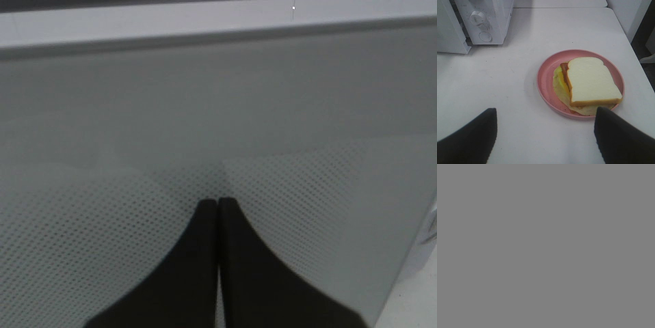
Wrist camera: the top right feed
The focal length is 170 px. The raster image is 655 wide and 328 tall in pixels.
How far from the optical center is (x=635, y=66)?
0.483 meters

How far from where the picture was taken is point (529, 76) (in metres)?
0.462

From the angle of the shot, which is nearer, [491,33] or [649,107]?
[649,107]

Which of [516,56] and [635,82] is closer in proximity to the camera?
[635,82]

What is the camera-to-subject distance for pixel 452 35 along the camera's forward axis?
0.477 meters

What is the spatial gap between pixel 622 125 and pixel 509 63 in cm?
43.3

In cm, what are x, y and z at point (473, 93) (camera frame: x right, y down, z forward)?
(-18.1, 4.4, 42.8)

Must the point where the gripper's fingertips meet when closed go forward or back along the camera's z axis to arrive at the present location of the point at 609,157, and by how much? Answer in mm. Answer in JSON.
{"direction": "back", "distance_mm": 20}

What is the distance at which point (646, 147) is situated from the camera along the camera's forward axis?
0.071m

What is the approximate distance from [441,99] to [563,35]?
0.402m

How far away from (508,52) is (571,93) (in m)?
0.257

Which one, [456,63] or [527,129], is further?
[456,63]

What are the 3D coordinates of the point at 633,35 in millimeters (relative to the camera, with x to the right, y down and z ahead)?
(290, -132, 570)

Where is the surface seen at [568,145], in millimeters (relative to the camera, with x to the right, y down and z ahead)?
(45, 140, 343)

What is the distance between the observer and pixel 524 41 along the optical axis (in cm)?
55.8

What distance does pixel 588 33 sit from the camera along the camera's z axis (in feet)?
1.913

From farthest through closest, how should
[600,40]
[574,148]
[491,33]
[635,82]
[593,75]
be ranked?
1. [600,40]
2. [491,33]
3. [635,82]
4. [593,75]
5. [574,148]

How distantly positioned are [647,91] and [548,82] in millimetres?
249

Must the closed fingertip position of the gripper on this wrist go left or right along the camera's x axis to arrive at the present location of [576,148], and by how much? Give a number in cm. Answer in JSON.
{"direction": "right", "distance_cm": 6.0}

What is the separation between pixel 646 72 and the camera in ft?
4.150

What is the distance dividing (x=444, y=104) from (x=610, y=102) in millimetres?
380

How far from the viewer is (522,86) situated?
44.0cm

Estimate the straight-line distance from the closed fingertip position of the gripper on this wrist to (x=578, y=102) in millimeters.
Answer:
241

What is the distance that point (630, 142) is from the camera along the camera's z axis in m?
0.077

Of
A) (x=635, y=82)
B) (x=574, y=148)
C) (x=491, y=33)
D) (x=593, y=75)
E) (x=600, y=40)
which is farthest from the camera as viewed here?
(x=600, y=40)

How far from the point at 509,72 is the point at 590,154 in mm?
282

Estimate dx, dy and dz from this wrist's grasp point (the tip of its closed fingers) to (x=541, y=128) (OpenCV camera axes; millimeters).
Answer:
(-10, 83, 246)
